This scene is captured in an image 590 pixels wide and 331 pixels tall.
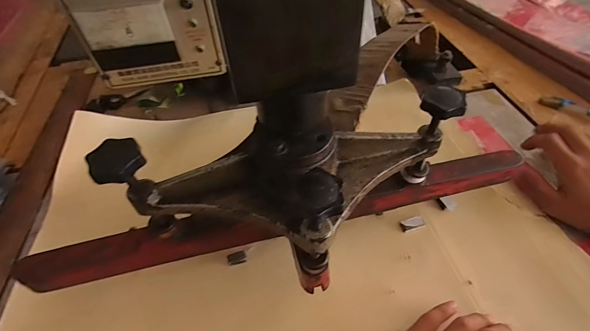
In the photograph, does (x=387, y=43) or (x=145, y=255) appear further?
(x=387, y=43)

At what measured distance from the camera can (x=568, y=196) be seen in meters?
0.349

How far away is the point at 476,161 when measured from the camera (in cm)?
34.2

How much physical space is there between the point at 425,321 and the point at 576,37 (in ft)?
2.055

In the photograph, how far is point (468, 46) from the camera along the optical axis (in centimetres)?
64.6

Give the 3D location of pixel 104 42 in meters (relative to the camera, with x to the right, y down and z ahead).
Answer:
(-0.221, -0.144, 0.401)

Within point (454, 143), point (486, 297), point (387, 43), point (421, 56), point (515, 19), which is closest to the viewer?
point (486, 297)

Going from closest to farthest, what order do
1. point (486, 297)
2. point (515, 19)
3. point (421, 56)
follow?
point (486, 297)
point (421, 56)
point (515, 19)

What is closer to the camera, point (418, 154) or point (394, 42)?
point (418, 154)

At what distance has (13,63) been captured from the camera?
0.668m

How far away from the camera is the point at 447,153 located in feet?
1.459

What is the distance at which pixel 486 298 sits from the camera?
30.9 centimetres

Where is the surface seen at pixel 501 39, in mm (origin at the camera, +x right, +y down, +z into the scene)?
(417, -253, 643)

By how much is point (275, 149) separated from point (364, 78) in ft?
0.606

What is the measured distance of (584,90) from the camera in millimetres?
523

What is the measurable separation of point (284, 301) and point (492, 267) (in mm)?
216

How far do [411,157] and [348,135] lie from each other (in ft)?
0.197

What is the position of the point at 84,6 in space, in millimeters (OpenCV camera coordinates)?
(-227, -173, 373)

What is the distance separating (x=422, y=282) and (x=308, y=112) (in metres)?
0.223

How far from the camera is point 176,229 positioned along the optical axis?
0.948 feet

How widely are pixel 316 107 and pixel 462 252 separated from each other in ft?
0.802

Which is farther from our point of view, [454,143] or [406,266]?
[454,143]

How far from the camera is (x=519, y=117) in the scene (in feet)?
1.597
